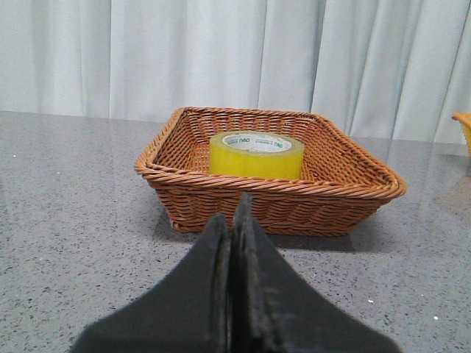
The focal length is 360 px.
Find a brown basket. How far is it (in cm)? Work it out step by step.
Location: (324, 195)
Edges: (134, 167), (396, 175)
Apparent size = sqrt((396 - 134)^2 + (175 - 167)^2) = 262 px
Actual size: about 23.6 cm
Depth = focal length * actual size / apparent size = 360 * 23.6 / 262 = 32.4 cm
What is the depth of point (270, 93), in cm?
76.6
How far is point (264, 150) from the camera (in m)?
0.465
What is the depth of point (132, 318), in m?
0.061
